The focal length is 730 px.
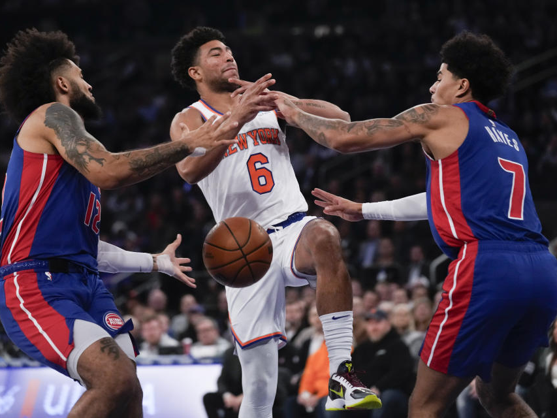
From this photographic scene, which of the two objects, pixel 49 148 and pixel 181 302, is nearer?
pixel 49 148

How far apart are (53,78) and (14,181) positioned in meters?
0.76

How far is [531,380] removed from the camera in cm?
810

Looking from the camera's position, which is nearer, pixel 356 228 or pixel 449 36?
pixel 356 228

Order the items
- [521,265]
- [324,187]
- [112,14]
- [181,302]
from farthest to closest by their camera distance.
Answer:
1. [112,14]
2. [324,187]
3. [181,302]
4. [521,265]

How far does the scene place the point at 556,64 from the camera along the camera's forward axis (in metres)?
16.4

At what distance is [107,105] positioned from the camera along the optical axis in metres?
21.1

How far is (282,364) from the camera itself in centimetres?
956

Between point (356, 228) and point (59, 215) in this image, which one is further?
point (356, 228)

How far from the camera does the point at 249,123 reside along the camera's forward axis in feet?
17.7

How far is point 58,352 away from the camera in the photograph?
3.91m

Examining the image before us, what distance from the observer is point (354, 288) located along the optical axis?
10250 millimetres

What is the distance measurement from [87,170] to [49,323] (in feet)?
2.81

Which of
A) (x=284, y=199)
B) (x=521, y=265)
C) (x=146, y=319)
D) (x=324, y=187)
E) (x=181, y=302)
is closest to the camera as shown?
(x=521, y=265)

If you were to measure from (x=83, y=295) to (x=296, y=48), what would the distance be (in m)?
17.2

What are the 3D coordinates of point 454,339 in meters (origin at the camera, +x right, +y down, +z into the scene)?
(0.99, 0.73, 4.14)

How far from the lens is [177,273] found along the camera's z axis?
5213 millimetres

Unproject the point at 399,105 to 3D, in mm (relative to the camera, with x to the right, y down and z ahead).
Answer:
(2780, -2370, 16821)

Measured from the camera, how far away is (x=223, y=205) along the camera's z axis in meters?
5.42

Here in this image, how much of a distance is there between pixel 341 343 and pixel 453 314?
77 cm

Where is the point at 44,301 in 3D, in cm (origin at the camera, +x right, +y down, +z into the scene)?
(-129, 51, 401)

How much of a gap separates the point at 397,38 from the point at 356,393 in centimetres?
1566

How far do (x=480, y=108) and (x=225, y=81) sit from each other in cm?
199
